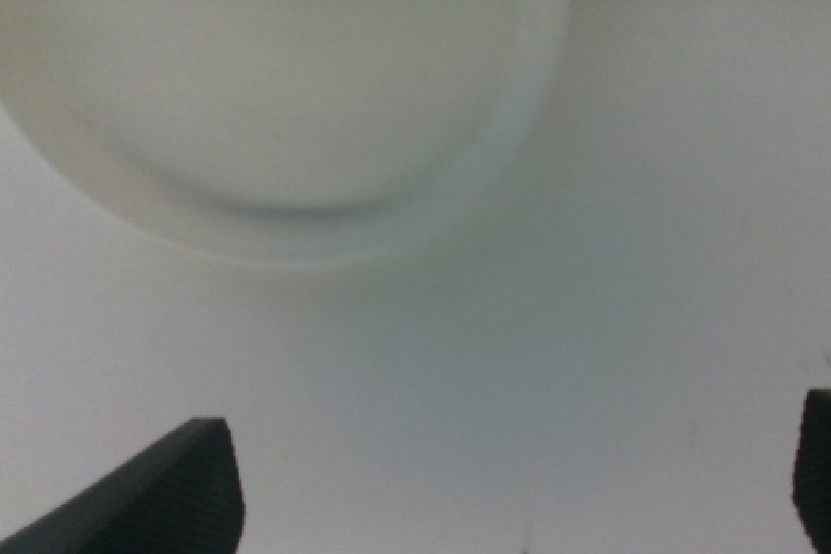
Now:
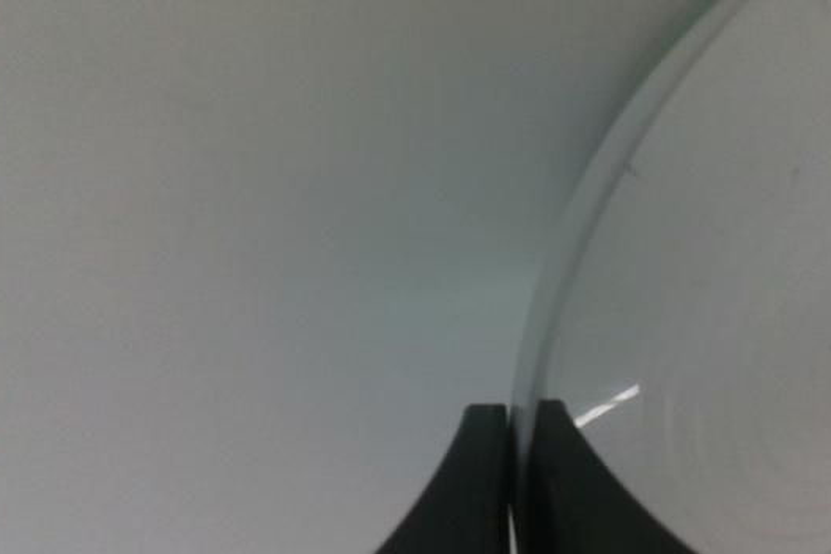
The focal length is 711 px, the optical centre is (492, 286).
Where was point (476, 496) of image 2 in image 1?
on the gripper
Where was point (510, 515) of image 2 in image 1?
on the gripper
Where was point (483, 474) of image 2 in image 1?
on the gripper
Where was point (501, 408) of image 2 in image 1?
on the gripper
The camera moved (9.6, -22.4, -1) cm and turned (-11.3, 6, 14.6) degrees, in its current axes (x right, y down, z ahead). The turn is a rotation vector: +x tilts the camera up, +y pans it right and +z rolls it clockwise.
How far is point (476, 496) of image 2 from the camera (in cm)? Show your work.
In image 1: it moves with the camera, so can't triangulate
Depth: about 8.5 cm
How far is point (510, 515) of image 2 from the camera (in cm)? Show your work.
In image 1: it moves with the camera, so can't triangulate
Depth: about 10.8 cm
